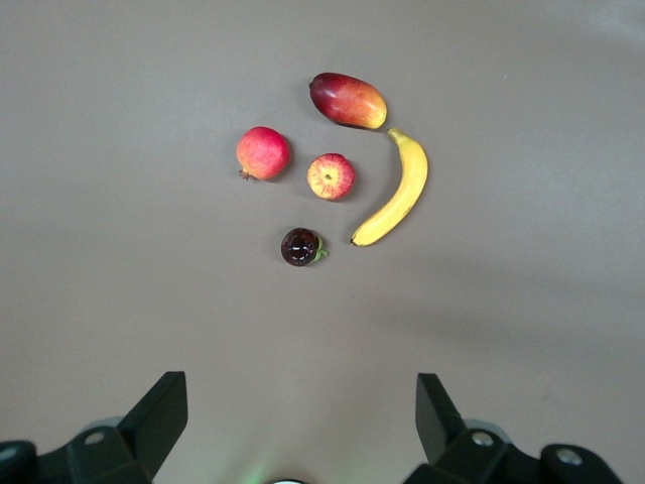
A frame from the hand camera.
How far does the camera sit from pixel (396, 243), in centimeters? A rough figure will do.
64 cm.
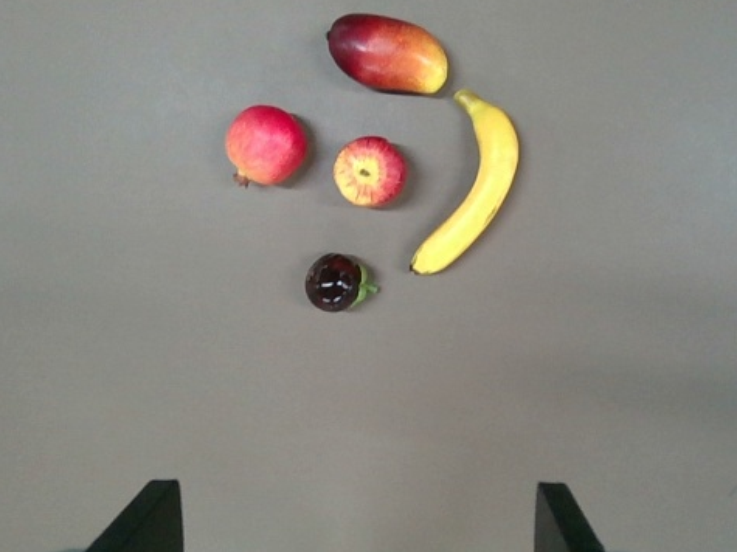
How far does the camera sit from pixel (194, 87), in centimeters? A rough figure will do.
66 cm.
